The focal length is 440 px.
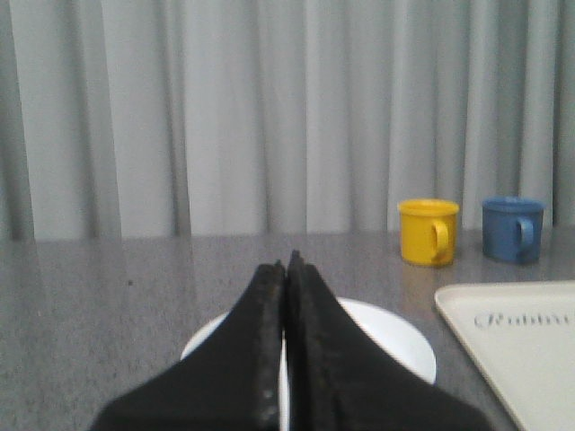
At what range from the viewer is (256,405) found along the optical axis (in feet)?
0.193

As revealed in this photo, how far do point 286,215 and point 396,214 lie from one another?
193 millimetres

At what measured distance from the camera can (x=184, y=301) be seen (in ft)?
1.615

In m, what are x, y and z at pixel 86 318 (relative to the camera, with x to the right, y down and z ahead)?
(-0.210, 0.128, 0.462)

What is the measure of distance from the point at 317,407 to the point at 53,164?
803mm

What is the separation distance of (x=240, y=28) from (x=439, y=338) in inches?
21.84

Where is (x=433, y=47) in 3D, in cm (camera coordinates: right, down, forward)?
(24.1, -24.7, 73.7)

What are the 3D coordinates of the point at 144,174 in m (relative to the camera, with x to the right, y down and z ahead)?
(-0.249, -0.036, 0.762)

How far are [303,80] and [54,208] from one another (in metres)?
0.484

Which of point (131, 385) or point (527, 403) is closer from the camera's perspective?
point (527, 403)

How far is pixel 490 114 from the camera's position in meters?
0.729

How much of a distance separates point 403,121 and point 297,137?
179mm

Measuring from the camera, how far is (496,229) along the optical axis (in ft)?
1.929

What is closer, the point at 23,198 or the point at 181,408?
the point at 181,408

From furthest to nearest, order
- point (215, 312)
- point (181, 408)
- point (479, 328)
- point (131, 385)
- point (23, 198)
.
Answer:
point (23, 198) > point (215, 312) > point (479, 328) > point (131, 385) > point (181, 408)

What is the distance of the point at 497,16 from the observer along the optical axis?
70.9cm

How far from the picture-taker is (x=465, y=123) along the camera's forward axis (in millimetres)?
747

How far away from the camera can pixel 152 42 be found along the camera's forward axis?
73.5 centimetres

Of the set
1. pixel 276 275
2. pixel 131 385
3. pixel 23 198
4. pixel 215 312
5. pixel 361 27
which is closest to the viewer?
pixel 276 275

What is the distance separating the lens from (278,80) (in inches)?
29.43

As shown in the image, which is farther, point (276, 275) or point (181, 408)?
point (276, 275)

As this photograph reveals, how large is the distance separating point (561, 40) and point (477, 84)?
15.9 centimetres

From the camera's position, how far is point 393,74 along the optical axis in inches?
28.88
